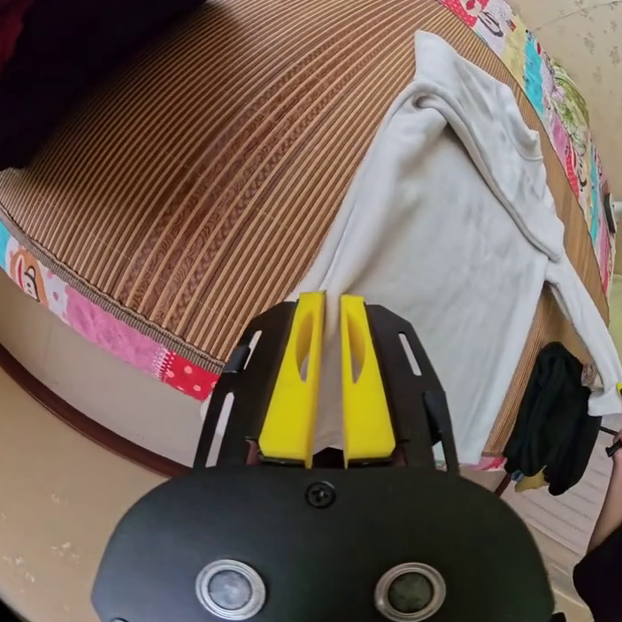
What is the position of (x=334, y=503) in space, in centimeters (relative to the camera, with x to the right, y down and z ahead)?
(0.4, 4.3, 4.6)

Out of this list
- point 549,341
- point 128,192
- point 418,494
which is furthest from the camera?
point 549,341

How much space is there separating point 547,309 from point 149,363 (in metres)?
0.683

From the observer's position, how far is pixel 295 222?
20.8 centimetres

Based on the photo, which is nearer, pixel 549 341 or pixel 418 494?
pixel 418 494

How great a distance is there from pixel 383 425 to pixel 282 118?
0.256 metres

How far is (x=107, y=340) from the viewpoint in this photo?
0.179 meters

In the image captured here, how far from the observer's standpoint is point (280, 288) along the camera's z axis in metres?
0.210

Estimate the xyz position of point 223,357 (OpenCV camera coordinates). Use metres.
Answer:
(-0.073, 0.039, 0.200)

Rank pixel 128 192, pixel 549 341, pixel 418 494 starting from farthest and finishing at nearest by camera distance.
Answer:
pixel 549 341 > pixel 128 192 > pixel 418 494

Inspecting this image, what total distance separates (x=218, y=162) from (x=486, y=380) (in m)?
0.433

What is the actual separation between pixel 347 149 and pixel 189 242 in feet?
0.561

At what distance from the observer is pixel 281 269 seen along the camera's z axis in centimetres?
20.9

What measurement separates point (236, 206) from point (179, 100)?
0.127 meters

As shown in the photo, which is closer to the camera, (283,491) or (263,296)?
(283,491)

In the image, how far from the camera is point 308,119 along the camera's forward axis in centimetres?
20.0

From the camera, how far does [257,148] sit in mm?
192

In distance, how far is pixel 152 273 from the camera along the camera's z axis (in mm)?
179

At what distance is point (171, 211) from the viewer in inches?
7.00

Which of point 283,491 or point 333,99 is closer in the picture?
point 283,491

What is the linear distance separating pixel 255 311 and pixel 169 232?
0.320 feet

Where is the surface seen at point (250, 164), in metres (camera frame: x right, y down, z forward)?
(-0.054, -0.127, 0.192)

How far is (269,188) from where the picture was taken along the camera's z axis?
0.200 meters
